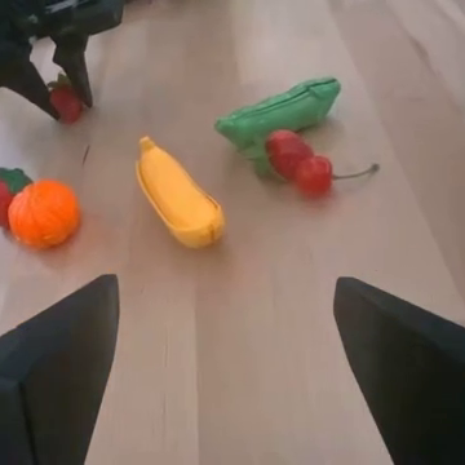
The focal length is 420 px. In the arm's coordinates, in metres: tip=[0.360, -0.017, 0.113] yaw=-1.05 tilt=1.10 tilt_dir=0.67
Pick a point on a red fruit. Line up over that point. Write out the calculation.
Red fruit: at (3, 181)
Going straight down, the gripper lands at: (290, 436)
Error right in the image ≈ -0.190 m
Error up in the image ≈ 0.187 m
Image right, in the arm's axes = (cos(yaw), sin(yaw)) = (cos(-1.05), sin(-1.05)) = (0.498, -0.867)
Image up, in the arm's axes = (-sin(yaw), cos(yaw)) = (0.867, 0.498)
Move = error right × image right + error up × image up = -0.190 × (0.498, -0.867) + 0.187 × (0.867, 0.498) = (0.068, 0.258) m
Goal = tip + move = (0.360, -0.017) + (0.068, 0.258) = (0.428, 0.241) m
Length of the move = √(0.068² + 0.258²) = 0.267 m
Lined up already (within 0.02 m)? 0.267 ≥ 0.02, so no
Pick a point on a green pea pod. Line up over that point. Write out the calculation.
Green pea pod: at (292, 110)
Going straight down, the gripper lands at: (290, 436)
Error right in the image ≈ 0.036 m
Error up in the image ≈ 0.206 m
Image right, in the arm's axes = (cos(yaw), sin(yaw)) = (cos(-1.05), sin(-1.05)) = (0.498, -0.867)
Image up, in the arm's axes = (-sin(yaw), cos(yaw)) = (0.867, 0.498)
Move = error right × image right + error up × image up = 0.036 × (0.498, -0.867) + 0.206 × (0.867, 0.498) = (0.197, 0.071) m
Goal = tip + move = (0.360, -0.017) + (0.197, 0.071) = (0.557, 0.054) m
Length of the move = √(0.197² + 0.071²) = 0.209 m
Lined up already (within 0.02 m)? 0.209 ≥ 0.02, so no
